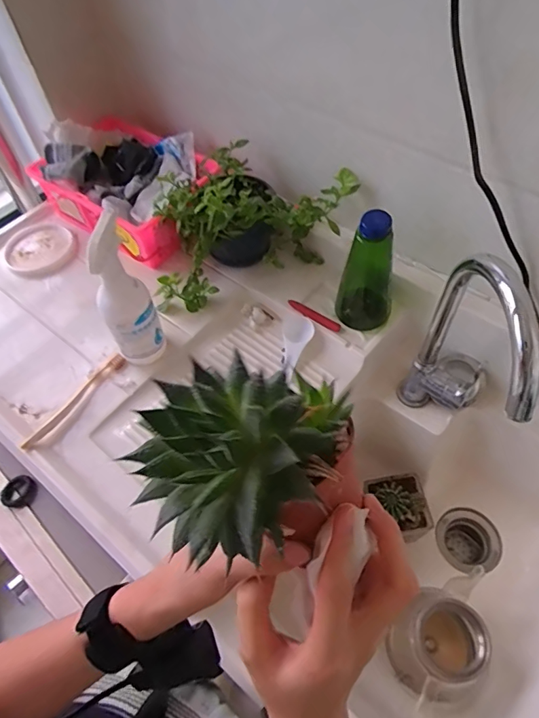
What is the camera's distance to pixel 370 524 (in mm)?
262

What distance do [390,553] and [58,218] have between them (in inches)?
36.06

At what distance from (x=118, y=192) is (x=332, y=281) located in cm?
41.7

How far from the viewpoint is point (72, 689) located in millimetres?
341

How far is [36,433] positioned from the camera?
2.126 feet

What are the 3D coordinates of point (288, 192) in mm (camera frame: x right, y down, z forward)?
(35, -303, 844)

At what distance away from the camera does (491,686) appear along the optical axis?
67.6 centimetres

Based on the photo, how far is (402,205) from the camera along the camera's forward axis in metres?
0.690

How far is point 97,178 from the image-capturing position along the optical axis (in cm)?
83.9

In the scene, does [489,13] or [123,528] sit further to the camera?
[123,528]

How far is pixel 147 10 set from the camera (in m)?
0.932

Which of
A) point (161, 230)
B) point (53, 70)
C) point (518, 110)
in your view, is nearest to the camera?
point (518, 110)

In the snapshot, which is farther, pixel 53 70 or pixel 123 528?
pixel 53 70

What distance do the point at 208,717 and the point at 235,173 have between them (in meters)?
0.734

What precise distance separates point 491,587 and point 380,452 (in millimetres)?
296

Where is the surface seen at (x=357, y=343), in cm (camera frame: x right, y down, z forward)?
(13.9, -2.5, 73.3)

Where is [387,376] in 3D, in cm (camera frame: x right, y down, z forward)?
(19.0, 2.9, 74.9)

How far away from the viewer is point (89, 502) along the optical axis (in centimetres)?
62.5

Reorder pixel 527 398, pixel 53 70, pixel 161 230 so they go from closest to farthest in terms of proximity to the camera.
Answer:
pixel 527 398
pixel 161 230
pixel 53 70

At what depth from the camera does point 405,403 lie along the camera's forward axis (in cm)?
75.7

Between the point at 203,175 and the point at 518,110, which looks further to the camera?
the point at 203,175

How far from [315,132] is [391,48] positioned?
174mm

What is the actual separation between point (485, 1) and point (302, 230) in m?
0.363
